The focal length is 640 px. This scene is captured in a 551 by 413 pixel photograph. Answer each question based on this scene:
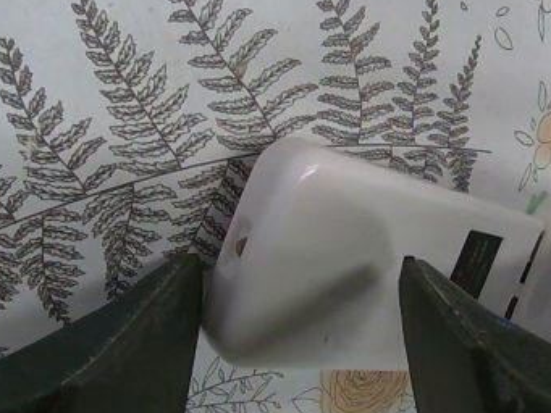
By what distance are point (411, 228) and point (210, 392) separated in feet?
0.223

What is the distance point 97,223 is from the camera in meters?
0.138

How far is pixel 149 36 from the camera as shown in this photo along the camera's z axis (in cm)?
13.0

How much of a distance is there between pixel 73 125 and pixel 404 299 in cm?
7.9

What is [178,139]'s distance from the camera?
140 millimetres

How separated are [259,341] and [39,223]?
0.053 m

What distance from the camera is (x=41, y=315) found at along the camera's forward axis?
0.453 feet

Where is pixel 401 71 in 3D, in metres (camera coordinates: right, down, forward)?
(0.033, -0.036, 0.166)

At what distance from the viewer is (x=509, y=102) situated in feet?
0.624

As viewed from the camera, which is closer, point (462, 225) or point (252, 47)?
point (252, 47)

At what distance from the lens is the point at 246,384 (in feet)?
0.571

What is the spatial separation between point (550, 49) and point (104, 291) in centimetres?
14.9

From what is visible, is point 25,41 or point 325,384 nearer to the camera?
point 25,41

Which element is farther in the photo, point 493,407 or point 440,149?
point 440,149

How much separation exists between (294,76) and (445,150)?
58mm

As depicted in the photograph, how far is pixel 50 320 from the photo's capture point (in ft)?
0.457

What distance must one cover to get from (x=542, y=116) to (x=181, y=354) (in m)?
0.140

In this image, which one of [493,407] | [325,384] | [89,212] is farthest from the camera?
[325,384]

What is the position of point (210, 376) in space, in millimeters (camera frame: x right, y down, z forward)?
(-17, 44, 167)

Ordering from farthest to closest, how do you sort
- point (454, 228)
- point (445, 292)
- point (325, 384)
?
point (325, 384) → point (454, 228) → point (445, 292)

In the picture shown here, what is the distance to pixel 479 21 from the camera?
0.173 m

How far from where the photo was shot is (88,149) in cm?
13.1

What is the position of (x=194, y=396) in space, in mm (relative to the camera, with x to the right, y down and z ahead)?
(-21, 49, 166)
